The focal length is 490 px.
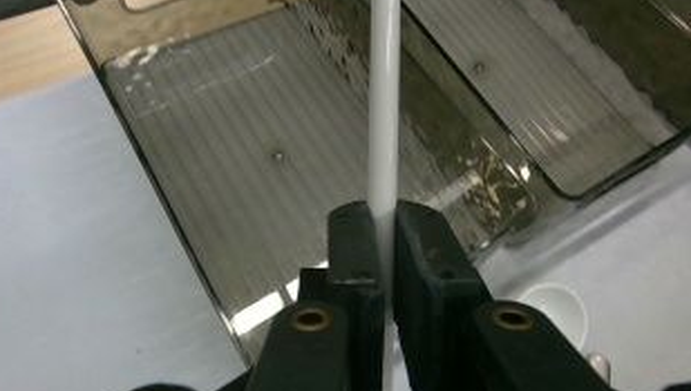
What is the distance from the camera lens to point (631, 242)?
316 mm

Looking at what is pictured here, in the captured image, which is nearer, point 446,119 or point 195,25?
point 446,119

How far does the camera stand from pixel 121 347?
258mm

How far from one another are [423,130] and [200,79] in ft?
0.53

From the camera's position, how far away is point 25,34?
0.37 meters

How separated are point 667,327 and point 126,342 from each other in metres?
0.32

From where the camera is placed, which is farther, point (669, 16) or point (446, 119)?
point (669, 16)

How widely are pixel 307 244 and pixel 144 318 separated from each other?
0.10 m

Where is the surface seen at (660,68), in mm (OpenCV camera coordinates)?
(220, -89, 341)

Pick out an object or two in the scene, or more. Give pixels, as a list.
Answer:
- thin white stick (383, 74)

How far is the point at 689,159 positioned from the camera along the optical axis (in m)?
0.35

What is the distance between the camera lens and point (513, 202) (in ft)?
0.81

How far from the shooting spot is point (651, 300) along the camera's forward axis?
0.30 m

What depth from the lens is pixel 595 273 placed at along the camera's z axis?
30.3 centimetres

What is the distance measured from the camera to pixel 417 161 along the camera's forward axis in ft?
1.03

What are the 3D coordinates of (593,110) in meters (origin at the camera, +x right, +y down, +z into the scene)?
(0.184, -0.063, 0.361)

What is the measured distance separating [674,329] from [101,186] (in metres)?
0.36

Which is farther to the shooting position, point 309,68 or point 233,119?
point 309,68
